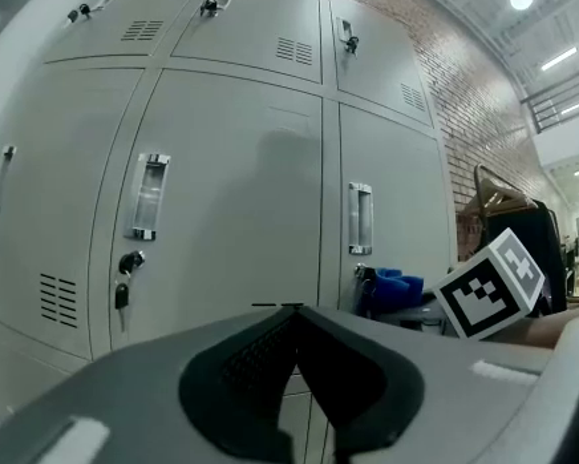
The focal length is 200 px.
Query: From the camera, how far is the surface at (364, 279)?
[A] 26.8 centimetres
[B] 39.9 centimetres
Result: A
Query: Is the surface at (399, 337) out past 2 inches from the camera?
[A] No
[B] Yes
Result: B
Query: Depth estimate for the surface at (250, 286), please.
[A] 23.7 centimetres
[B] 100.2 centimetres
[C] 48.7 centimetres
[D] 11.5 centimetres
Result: A
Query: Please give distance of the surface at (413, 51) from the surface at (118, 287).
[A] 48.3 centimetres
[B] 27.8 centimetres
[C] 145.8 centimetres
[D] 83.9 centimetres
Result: D
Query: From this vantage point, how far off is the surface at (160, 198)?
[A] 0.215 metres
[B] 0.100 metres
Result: A
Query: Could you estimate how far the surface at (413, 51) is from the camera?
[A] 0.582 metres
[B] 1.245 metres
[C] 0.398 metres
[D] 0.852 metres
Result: C
